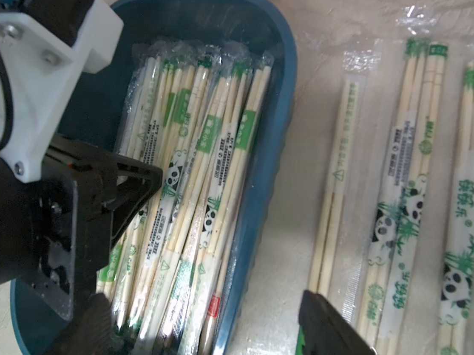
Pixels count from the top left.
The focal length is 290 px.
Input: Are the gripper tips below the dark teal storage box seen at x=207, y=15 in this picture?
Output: yes
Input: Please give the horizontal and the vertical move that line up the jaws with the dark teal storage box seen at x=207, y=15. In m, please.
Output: 0.001 to the left, 0.080 up
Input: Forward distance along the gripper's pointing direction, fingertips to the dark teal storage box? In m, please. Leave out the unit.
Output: 0.148
